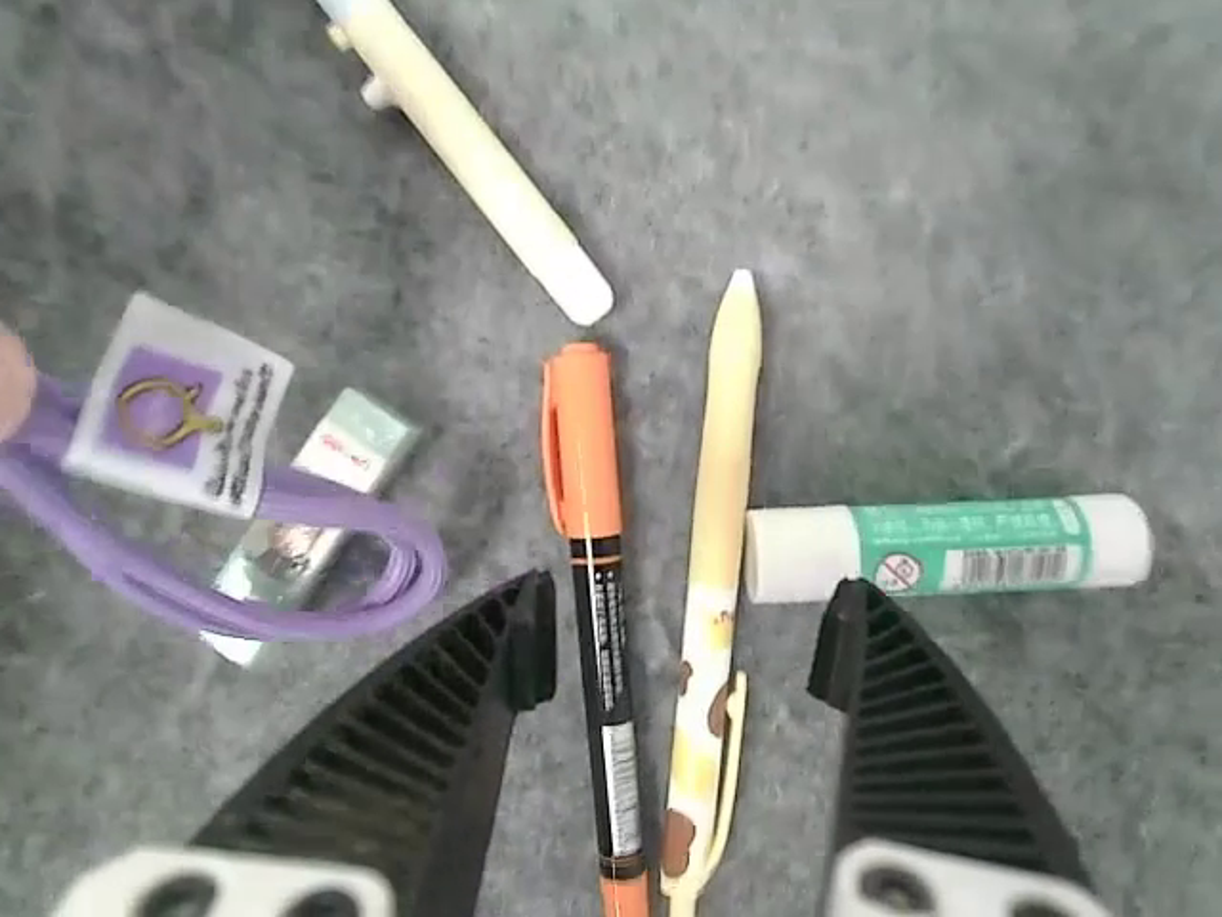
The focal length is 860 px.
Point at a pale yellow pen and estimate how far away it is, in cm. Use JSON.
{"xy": [476, 163], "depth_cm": 18.5}
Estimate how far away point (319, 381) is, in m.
0.192
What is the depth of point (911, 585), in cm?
17.9
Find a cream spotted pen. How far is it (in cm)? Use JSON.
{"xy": [716, 497], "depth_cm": 18.5}
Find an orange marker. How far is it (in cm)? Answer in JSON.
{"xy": [592, 574], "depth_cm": 18.4}
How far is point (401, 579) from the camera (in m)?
0.177
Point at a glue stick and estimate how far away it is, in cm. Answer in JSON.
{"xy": [946, 545], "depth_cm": 17.7}
